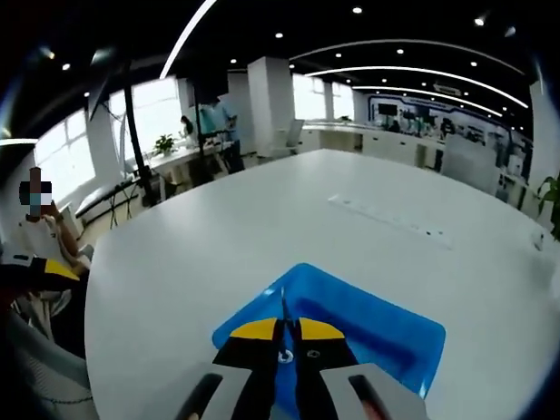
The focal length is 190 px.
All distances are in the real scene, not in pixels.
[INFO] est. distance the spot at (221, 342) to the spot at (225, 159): 2.1 m
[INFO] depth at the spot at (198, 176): 2.3 m
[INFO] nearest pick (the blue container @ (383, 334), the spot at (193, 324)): the blue container @ (383, 334)
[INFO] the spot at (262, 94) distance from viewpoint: 2.9 m
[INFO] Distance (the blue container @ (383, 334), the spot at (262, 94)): 3.6 m
